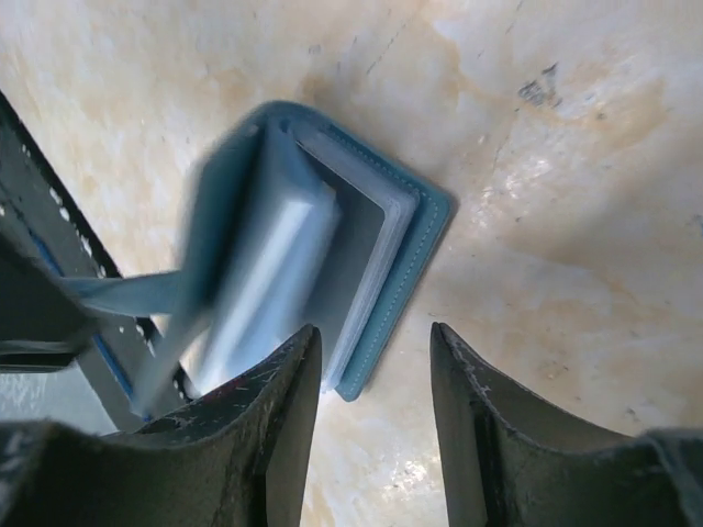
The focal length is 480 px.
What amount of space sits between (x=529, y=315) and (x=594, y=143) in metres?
0.057

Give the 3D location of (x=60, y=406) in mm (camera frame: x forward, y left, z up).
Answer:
(478, 280, -139)

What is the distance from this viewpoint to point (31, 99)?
347 millimetres

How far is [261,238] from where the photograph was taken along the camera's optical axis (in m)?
0.148

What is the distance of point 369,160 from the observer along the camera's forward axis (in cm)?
16.4

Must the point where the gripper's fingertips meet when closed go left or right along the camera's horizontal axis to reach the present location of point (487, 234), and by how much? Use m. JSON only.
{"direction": "right", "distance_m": 0.037}

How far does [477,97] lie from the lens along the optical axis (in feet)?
0.472

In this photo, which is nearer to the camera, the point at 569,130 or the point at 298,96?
the point at 569,130

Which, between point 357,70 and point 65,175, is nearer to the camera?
point 357,70

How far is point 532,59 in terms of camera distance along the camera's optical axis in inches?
5.16

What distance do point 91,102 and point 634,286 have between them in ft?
1.006

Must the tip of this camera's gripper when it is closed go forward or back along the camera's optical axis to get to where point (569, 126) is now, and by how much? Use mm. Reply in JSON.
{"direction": "back", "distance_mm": 19}

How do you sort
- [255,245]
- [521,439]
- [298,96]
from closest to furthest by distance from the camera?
[521,439]
[255,245]
[298,96]

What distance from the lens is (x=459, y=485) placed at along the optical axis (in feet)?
0.303

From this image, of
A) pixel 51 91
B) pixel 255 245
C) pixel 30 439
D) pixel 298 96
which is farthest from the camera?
pixel 51 91

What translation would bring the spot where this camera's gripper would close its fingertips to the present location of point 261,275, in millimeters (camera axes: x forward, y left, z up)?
(3, 36, 18)

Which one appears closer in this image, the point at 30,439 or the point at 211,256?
the point at 30,439

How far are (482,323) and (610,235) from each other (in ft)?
0.173

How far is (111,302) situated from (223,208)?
0.149 ft

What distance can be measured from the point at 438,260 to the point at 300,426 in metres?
0.085

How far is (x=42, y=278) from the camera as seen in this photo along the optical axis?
5.08 inches

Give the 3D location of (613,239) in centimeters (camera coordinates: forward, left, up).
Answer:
(12.9, -7.5, 0.7)

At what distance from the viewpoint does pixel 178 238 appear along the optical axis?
27.6 cm

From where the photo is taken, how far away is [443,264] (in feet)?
0.552

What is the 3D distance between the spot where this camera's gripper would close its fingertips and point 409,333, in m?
0.041

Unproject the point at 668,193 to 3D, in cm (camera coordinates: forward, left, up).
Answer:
(11.8, -8.3, 1.8)

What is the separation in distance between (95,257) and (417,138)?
28.3 cm
